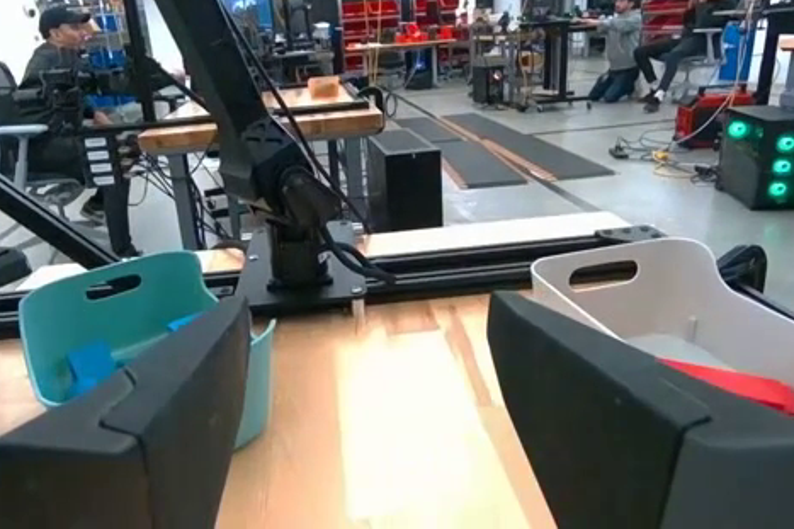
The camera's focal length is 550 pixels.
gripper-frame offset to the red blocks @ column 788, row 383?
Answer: Right by 27.0 cm / down by 15.5 cm / forward by 18.0 cm
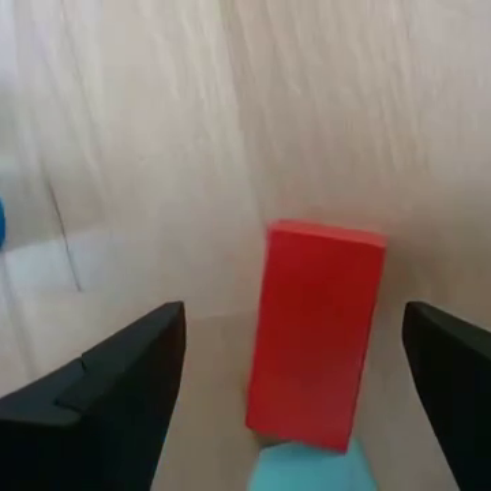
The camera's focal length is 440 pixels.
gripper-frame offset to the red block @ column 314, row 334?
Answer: Right by 0.5 cm / down by 0.8 cm / forward by 0.4 cm
